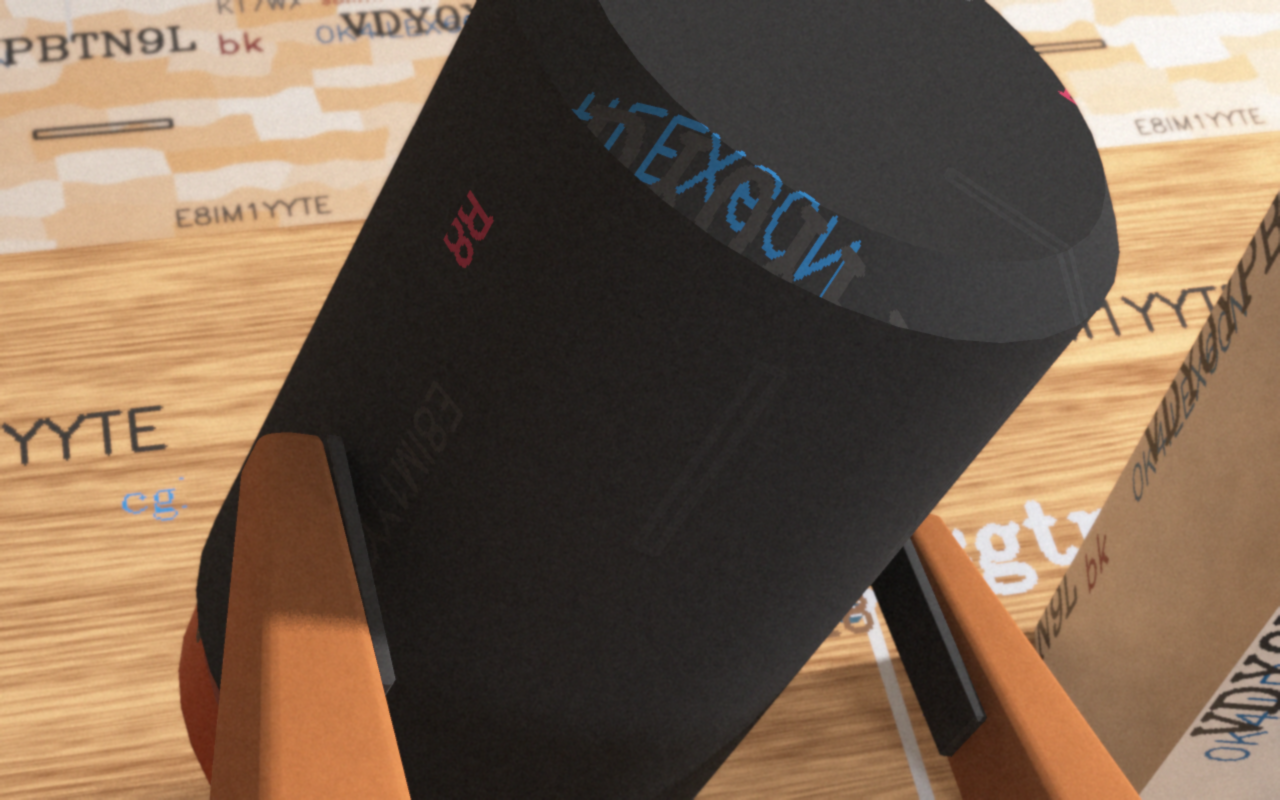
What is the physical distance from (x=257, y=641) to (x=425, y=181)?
0.06 m

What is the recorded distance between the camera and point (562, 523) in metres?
0.23

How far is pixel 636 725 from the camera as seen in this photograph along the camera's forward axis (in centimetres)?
25.8

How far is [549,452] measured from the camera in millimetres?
230

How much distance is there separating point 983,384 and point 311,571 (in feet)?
0.25

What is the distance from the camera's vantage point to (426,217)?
0.24m

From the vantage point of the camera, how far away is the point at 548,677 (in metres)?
0.25

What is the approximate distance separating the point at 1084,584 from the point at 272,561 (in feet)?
0.85

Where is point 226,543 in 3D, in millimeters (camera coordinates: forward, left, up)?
(281, 55, -19)

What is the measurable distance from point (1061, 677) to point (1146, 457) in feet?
0.22

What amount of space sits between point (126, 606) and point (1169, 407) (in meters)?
0.23

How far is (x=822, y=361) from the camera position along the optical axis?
0.709 ft

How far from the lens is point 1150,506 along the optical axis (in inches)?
16.08

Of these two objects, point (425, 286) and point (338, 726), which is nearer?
point (338, 726)

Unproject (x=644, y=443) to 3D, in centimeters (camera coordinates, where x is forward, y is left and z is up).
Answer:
(22.6, 0.0, -0.5)

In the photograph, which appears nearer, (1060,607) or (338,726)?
(338,726)

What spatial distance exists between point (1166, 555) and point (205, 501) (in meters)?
0.21

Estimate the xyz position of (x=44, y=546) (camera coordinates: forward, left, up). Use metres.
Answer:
(0.467, 0.133, -0.033)

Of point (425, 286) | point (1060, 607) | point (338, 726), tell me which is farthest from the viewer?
point (1060, 607)

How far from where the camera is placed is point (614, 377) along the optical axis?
22.2cm

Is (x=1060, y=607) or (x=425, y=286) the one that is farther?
(x=1060, y=607)

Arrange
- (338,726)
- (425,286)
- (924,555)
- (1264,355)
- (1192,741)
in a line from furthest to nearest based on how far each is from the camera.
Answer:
(1192,741) > (1264,355) > (924,555) > (425,286) > (338,726)

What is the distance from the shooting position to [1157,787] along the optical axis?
0.40m
